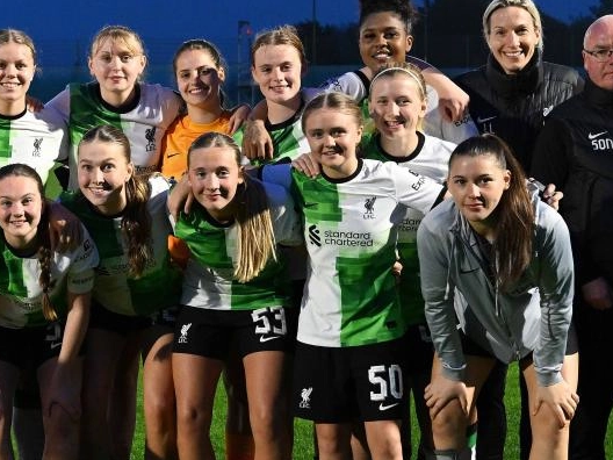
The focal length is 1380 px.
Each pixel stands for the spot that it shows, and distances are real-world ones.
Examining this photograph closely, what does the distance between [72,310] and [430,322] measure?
123cm

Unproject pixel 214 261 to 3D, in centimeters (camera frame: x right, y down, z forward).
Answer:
(-31, 11, 470)

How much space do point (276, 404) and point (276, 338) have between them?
0.73ft

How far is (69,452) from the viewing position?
4.74 meters

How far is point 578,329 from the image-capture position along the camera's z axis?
15.9 feet

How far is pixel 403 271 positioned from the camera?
471 cm

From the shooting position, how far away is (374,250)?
4576mm

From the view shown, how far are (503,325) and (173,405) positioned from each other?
1.20 meters

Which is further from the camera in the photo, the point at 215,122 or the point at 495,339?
the point at 215,122

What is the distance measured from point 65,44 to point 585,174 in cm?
3411

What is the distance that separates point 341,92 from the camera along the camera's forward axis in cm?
485

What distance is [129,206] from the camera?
185 inches

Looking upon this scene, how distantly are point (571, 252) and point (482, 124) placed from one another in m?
0.79

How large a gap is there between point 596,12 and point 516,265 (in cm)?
4648

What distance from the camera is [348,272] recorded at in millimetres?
4580

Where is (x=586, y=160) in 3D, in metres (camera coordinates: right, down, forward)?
(0.93, -0.23, 4.79)

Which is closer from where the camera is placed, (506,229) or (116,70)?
(506,229)

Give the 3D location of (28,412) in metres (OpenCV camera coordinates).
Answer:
(-1.05, 0.70, 5.16)

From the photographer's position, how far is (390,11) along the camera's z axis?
5396mm

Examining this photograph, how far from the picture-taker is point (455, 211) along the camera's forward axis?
4.39m
